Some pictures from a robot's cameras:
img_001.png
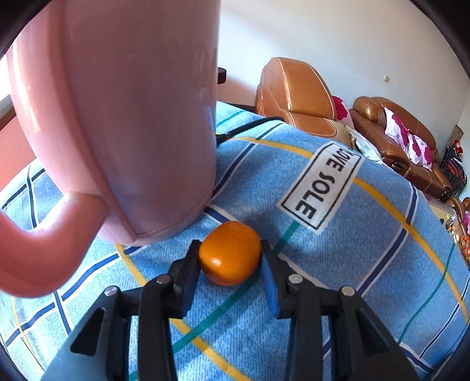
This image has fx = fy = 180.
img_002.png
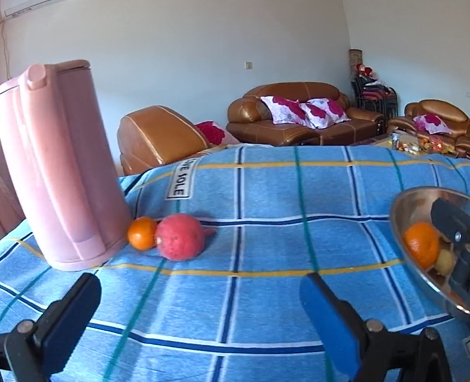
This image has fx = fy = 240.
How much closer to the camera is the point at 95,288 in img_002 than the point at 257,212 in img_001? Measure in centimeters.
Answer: 3.0cm
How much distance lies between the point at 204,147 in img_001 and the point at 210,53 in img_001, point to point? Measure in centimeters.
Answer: approximately 5.8cm
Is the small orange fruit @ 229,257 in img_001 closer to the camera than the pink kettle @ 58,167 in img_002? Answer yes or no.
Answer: yes
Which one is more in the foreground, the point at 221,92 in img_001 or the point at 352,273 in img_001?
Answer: the point at 352,273 in img_001
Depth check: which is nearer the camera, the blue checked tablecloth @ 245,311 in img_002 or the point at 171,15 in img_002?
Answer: the blue checked tablecloth @ 245,311 in img_002
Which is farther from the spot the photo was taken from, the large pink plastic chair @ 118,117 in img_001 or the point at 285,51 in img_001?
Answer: the point at 285,51 in img_001
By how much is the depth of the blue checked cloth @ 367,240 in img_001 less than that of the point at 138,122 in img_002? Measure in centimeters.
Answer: 110.3cm
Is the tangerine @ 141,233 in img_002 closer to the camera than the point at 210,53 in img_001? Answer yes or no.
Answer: no
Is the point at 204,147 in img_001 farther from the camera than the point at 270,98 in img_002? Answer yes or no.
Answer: no
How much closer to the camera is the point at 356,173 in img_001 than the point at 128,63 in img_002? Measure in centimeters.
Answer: 179.8cm
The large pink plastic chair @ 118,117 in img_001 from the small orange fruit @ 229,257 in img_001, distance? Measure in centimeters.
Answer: approximately 8.3cm
